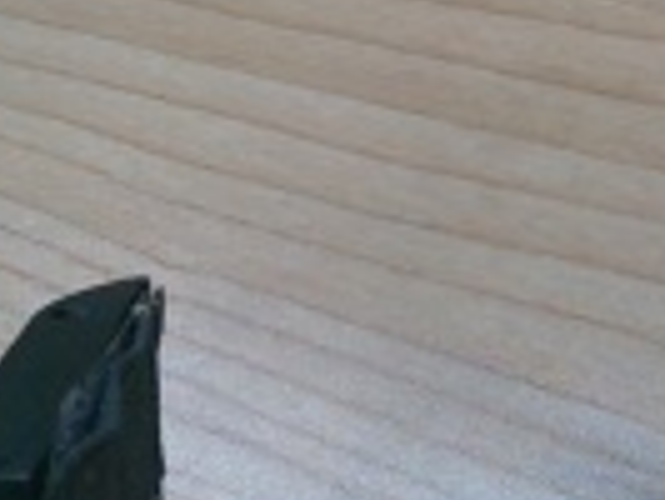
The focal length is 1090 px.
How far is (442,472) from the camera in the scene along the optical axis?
0.406 feet

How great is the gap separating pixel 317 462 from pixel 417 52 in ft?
0.219

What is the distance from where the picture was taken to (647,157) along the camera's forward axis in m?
0.143

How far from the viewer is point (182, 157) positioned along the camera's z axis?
163 mm

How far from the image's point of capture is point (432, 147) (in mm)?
153

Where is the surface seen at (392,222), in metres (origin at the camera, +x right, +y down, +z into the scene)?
(0.008, -0.004, 0.146)

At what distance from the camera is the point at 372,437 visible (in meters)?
0.129

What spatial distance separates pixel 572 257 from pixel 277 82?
0.056 metres

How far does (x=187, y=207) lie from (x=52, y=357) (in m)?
0.076

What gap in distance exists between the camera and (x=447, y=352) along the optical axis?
133 mm

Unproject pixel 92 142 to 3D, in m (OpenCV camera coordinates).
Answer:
(-0.037, -0.016, 0.169)

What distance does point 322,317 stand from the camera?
14.0 cm

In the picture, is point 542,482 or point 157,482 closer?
point 157,482

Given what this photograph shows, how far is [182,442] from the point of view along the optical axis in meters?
0.134

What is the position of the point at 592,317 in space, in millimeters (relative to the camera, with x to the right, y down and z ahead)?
(31, 8, 131)

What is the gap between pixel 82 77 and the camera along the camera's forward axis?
17.9 centimetres

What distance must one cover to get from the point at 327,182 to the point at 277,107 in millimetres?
18

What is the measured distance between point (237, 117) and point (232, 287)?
0.031 metres

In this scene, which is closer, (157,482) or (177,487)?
(157,482)

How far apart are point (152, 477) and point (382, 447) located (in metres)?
0.042
